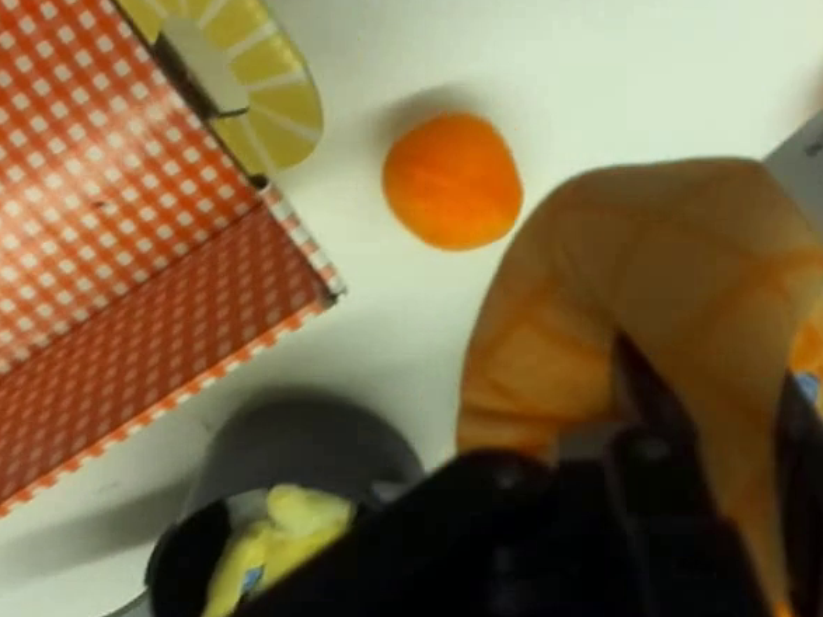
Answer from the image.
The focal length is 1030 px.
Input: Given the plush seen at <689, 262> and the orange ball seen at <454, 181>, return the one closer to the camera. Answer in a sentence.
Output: The closer one is the plush.
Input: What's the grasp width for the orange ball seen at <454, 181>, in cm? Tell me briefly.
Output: Probably around 5.3 centimetres.
